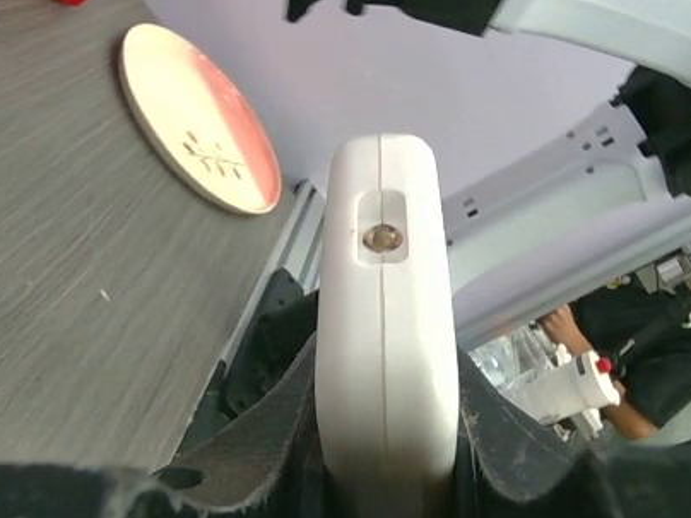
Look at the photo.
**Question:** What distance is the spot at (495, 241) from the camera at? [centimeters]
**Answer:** 46.9 cm, roughly.

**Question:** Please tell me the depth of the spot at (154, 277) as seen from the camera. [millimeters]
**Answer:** 500 mm.

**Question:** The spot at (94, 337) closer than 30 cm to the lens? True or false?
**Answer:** false

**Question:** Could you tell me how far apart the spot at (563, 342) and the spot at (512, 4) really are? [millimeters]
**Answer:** About 1239 mm apart.

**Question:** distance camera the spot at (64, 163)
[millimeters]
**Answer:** It's about 479 mm away.

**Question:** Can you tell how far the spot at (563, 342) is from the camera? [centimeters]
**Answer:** Approximately 143.8 cm.

